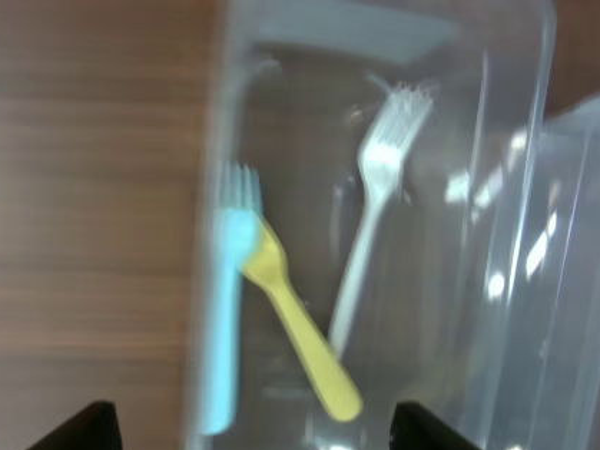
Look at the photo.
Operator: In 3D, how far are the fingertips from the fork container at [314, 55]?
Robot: I estimate 22.7 centimeters.
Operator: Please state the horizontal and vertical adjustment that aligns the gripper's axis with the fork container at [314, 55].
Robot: Go 3.1 centimeters right and 6.0 centimeters up.
